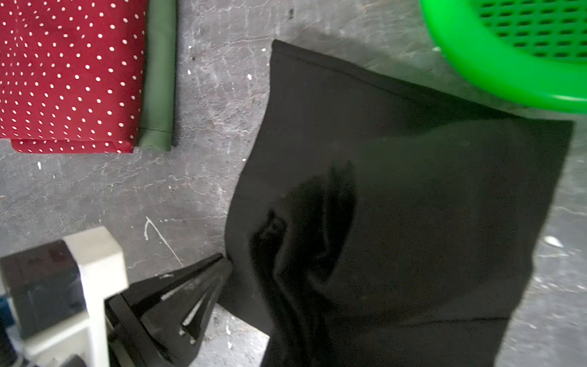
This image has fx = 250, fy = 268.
Measured in 3D, the distance from the red dotted skirt located at x=52, y=53 to the olive green skirt located at x=159, y=73 is 80mm.
Between the spot at pixel x=362, y=69 and the green basket located at x=539, y=84, the one closer to the camera is the green basket located at x=539, y=84.
From the viewpoint of this photo, the spot at pixel x=228, y=222 is 247mm away.
Measured point to point, the green basket located at x=539, y=84 and the spot at pixel x=431, y=64 are 105mm apart.
